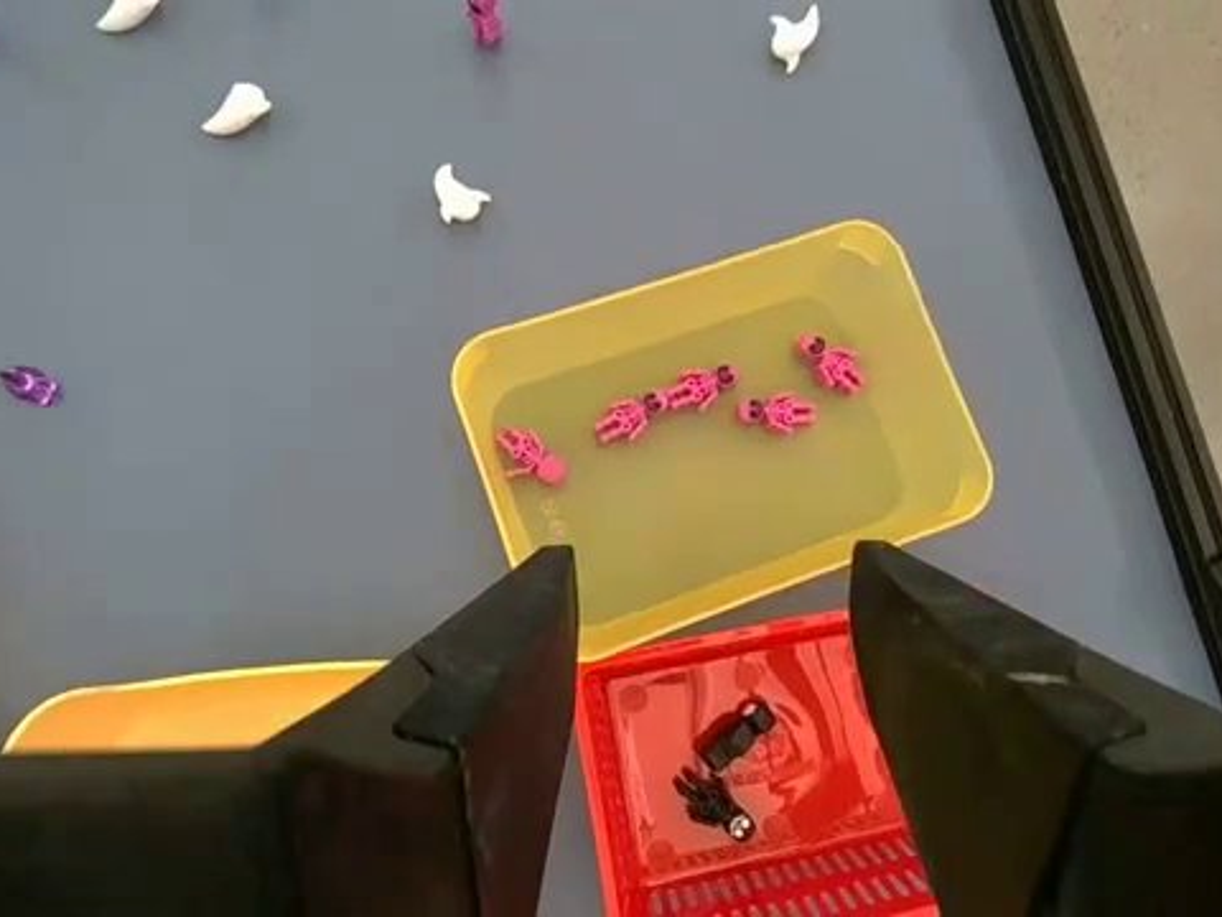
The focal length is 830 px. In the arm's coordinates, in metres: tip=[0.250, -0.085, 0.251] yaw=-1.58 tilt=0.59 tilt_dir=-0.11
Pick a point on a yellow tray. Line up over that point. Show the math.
Yellow tray: pixel (706, 513)
Spot straight below the gripper: (617, 632)
Offset right in the picture ≈ 0.040 m
Offset up in the picture ≈ 0.052 m
Picture right, in the arm's axes = (cos(yaw), sin(yaw)) = (cos(-1.58), sin(-1.58)) = (-0.009, -1.000)
Picture up, in the arm's axes = (-sin(yaw), cos(yaw)) = (1.000, -0.009)
Move = offset right × picture right + offset up × picture up = 0.040 × (-0.009, -1.000) + 0.052 × (1.000, -0.009) = (0.052, -0.040) m
Target = tip + move = (0.250, -0.085) + (0.052, -0.040) = (0.302, -0.125) m
Length of the move = √(0.052² + (-0.040)²) = 0.066 m
Lined up before moving (within 0.02 m)? 0.066 ≥ 0.02, so no
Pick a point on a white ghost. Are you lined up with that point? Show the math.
White ghost: pixel (243, 105)
Spot straight below the gripper: (617, 632)
Offset right in the picture ≈ -0.173 m
Offset up in the picture ≈ 0.233 m
Picture right, in the arm's axes = (cos(yaw), sin(yaw)) = (cos(-1.58), sin(-1.58)) = (-0.009, -1.000)
Picture up, in the arm's axes = (-sin(yaw), cos(yaw)) = (1.000, -0.009)
Move = offset right × picture right + offset up × picture up = -0.173 × (-0.009, -1.000) + 0.233 × (1.000, -0.009) = (0.235, 0.171) m
Target = tip + move = (0.250, -0.085) + (0.235, 0.171) = (0.485, 0.086) m
Length of the move = √(0.235² + 0.171²) = 0.291 m
Lined up (within 0.02 m)? 0.291 ≥ 0.02, so no
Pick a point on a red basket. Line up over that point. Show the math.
Red basket: pixel (826, 864)
Spot straight below the gripper: (617, 632)
Offset right in the picture ≈ 0.086 m
Offset up in the picture ≈ -0.092 m
Picture right, in the arm's axes = (cos(yaw), sin(yaw)) = (cos(-1.58), sin(-1.58)) = (-0.009, -1.000)
Picture up, in the arm's axes = (-sin(yaw), cos(yaw)) = (1.000, -0.009)
Move = offset right × picture right + offset up × picture up = 0.086 × (-0.009, -1.000) + (-0.092) × (1.000, -0.009) = (-0.093, -0.085) m
Target = tip + move = (0.250, -0.085) + (-0.093, -0.085) = (0.157, -0.170) m
Length of the move = √((-0.093)² + (-0.085)²) = 0.126 m
Lined up before moving (within 0.02 m)? 0.126 ≥ 0.02, so no
